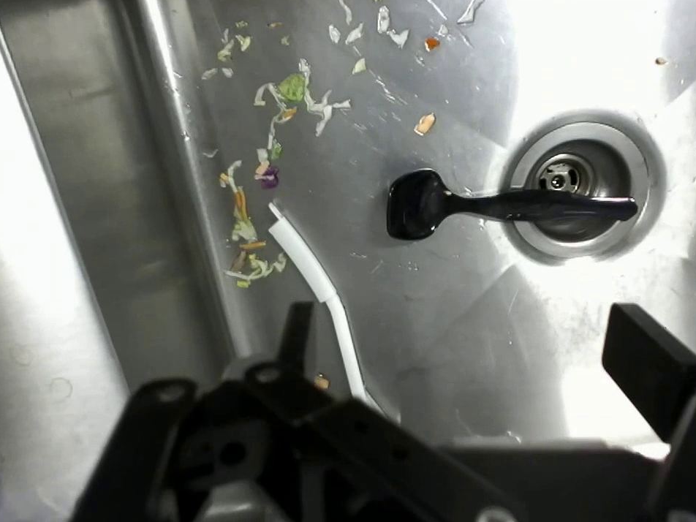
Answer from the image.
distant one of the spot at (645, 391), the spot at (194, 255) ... the spot at (194, 255)
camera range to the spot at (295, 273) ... 459 millimeters
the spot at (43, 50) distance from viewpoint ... 404 millimeters
